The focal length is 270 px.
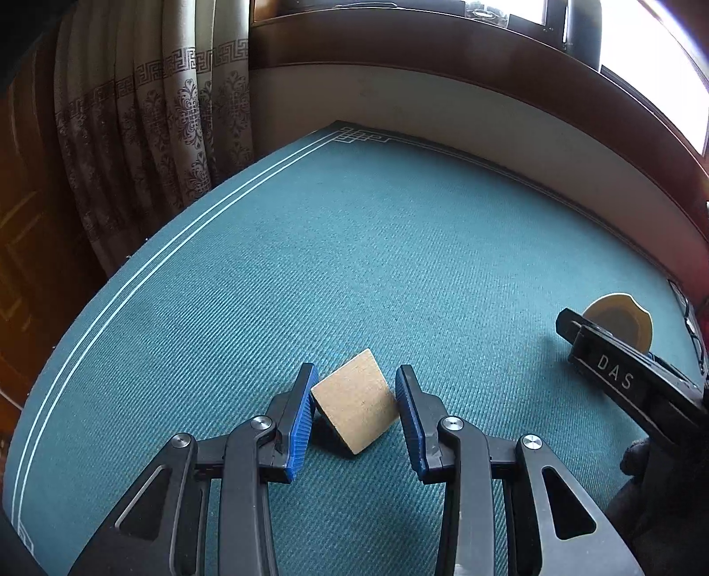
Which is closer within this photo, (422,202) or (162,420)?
(162,420)

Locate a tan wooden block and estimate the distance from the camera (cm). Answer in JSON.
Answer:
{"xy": [354, 405], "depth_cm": 10.1}

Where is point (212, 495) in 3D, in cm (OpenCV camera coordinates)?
(-6.6, 9.1, 9.0)

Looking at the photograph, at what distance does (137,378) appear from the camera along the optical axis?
119 millimetres

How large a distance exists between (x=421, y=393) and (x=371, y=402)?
0.02 meters

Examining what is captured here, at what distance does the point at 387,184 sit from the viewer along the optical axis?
0.27m

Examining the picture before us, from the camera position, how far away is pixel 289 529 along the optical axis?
0.09 metres

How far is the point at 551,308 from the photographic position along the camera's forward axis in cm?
17.2

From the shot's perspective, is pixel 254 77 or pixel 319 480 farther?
pixel 254 77

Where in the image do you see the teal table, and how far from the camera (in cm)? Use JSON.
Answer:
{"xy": [354, 247], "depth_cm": 19.8}

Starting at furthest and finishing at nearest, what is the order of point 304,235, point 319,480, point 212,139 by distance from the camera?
point 212,139 > point 304,235 > point 319,480

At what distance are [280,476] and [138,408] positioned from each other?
4.34 inches

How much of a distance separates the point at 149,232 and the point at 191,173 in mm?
387

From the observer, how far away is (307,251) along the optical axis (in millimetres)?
192

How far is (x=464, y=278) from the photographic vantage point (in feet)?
0.61

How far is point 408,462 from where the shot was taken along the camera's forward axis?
108 millimetres

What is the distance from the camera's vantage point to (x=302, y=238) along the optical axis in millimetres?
201

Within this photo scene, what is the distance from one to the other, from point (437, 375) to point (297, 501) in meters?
0.10

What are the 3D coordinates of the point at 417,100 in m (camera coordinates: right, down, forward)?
(0.098, -0.310, 0.335)
